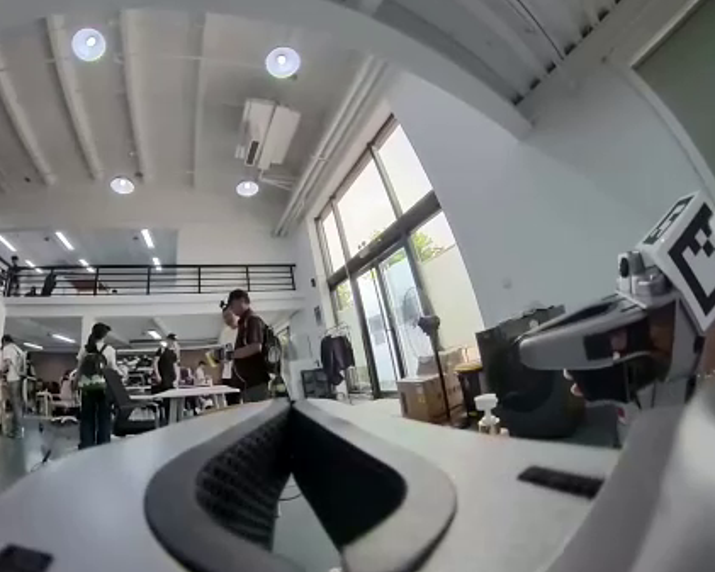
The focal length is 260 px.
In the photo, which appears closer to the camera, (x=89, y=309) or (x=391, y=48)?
(x=391, y=48)

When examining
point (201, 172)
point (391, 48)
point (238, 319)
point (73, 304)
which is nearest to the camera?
point (391, 48)

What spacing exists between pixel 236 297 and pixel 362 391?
12.887 feet

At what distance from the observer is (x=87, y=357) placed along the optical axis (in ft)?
5.614

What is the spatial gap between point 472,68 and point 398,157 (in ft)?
9.358

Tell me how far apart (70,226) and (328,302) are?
7122mm

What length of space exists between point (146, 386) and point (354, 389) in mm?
4651

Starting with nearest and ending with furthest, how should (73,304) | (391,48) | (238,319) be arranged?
(391,48) < (238,319) < (73,304)

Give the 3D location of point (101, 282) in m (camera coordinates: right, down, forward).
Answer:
(-6.121, -0.026, 4.224)

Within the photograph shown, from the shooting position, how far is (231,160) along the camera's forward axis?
5.525m

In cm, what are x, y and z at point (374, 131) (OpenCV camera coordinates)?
(42.4, -284.4, 438.7)

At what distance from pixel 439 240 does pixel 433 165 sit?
1025 millimetres

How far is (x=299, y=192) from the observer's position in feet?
19.025

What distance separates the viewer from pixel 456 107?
2.814 metres

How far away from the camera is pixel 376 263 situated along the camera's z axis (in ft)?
15.632

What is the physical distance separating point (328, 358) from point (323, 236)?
10.409ft

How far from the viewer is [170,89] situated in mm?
3373

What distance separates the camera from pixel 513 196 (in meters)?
2.470

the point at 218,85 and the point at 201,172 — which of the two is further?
the point at 201,172

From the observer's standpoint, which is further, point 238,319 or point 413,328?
point 413,328

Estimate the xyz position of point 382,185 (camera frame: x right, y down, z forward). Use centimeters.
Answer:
(51.3, -182.2, 458.8)

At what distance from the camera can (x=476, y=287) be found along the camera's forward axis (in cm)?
289.2

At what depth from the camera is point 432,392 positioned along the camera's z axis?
9.327ft
